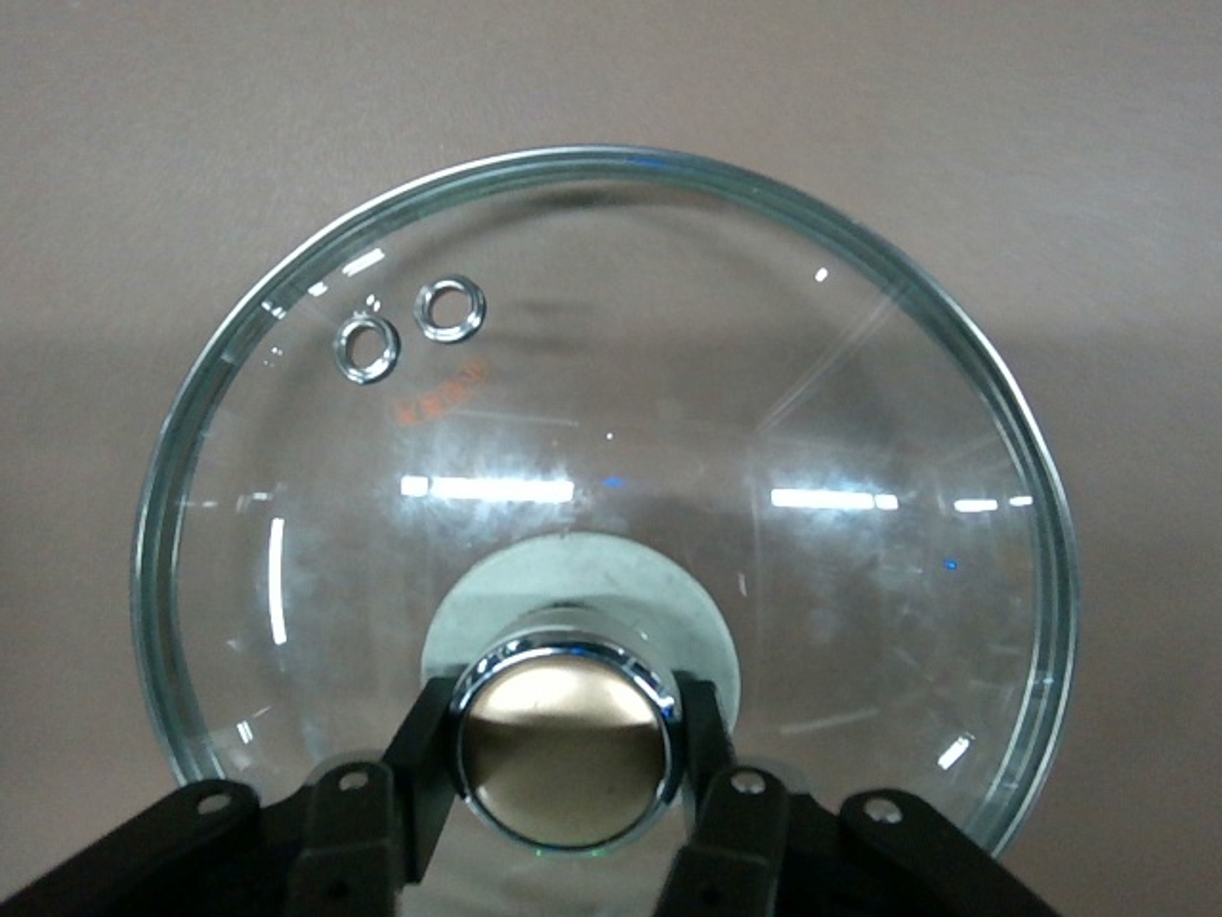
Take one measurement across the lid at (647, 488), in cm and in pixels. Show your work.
True span ≈ 22.9 cm
Edge pixels: (154, 454), (1065, 517)
Span in pixels = √((1065 − 154)² + (517 − 454)²) = 913 px
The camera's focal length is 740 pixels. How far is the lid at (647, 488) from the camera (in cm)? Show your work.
Depth = focal length × true span ÷ span in pixels = 740 × 22.9 ÷ 913 = 18.6 cm
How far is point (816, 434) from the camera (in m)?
0.206
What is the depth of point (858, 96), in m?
0.198
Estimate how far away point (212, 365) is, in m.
0.183
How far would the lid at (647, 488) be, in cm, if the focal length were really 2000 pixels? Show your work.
Depth = focal length × true span ÷ span in pixels = 2000 × 22.9 ÷ 913 = 50.2 cm
